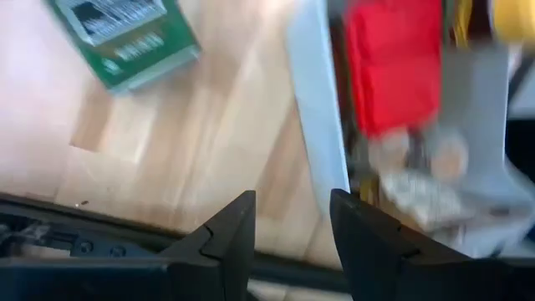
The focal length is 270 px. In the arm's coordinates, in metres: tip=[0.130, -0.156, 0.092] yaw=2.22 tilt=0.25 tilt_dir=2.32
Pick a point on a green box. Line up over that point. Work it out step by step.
Green box: pixel (125, 33)
Going straight down, the gripper lands at: (249, 136)
Error right in the picture ≈ -0.069 m
Error up in the picture ≈ 0.068 m
Picture right, in the arm's axes = (cos(yaw), sin(yaw)) = (cos(2.22), sin(2.22)) = (-0.605, 0.797)
Picture up, in the arm's axes = (-sin(yaw), cos(yaw)) = (-0.797, -0.605)
Move = error right * picture right + error up * picture up = -0.069 * (-0.605, 0.797) + 0.068 * (-0.797, -0.605) = (-0.012, -0.096) m
Target = tip + move = (0.130, -0.156) + (-0.012, -0.096) = (0.118, -0.252) m
Distance to move = sqrt((-0.012)^2 + (-0.096)^2) = 0.097 m
Already lined up (within 0.02 m)? 0.097 >= 0.02, so no
